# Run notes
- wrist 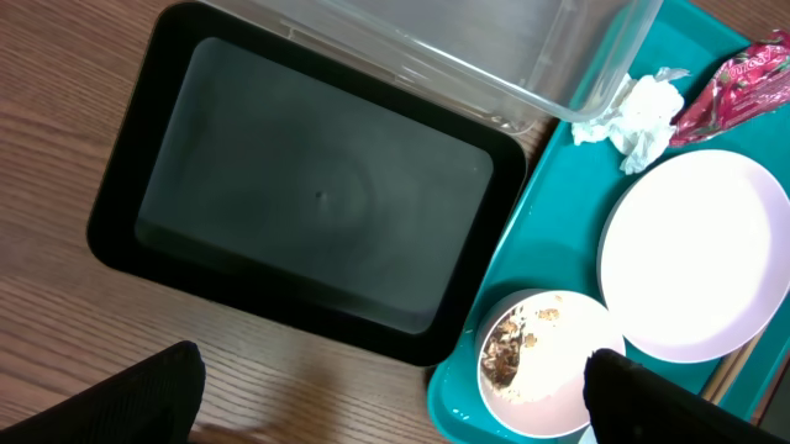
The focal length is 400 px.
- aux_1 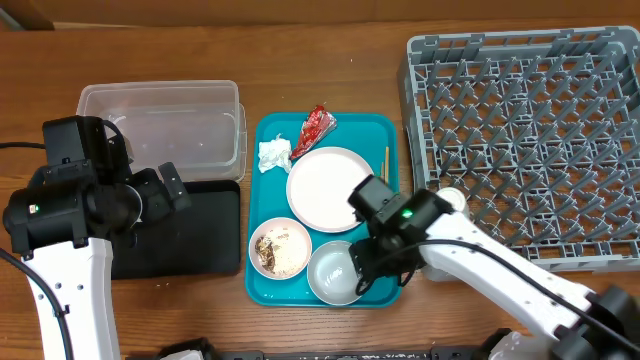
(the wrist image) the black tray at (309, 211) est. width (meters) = 0.20
